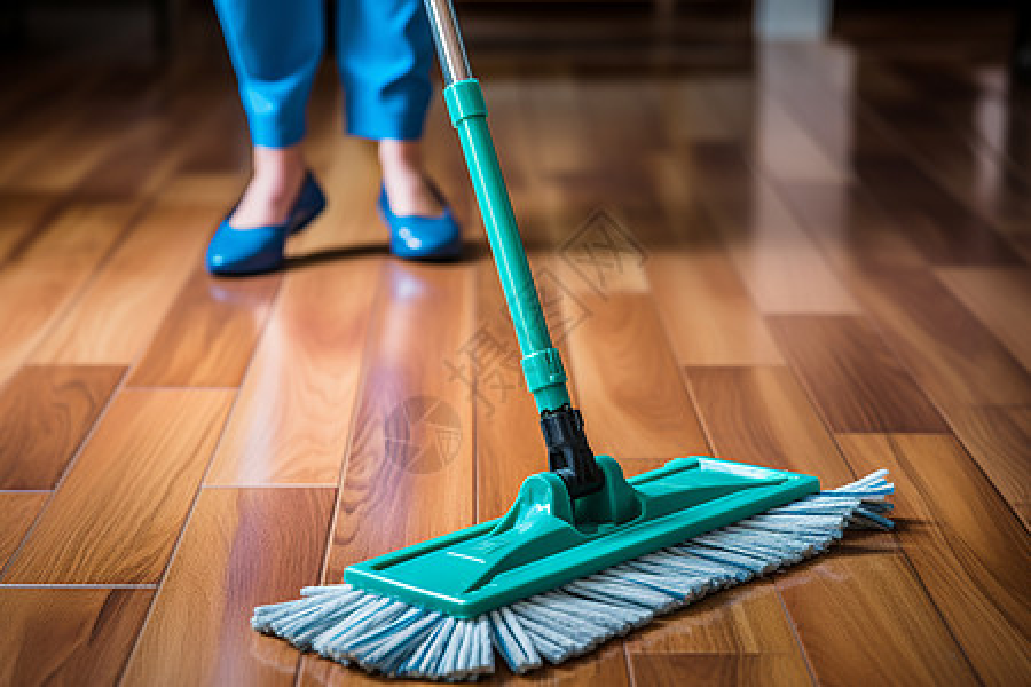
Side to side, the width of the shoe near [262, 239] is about 0.09 meters.
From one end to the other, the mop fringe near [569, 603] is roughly 0.47 meters.
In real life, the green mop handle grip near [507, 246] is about 0.27 meters long.
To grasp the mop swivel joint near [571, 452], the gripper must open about 0.03 meters.
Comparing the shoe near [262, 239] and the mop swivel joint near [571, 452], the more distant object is the shoe.
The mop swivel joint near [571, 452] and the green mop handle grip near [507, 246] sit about 0.18 meters from each other.
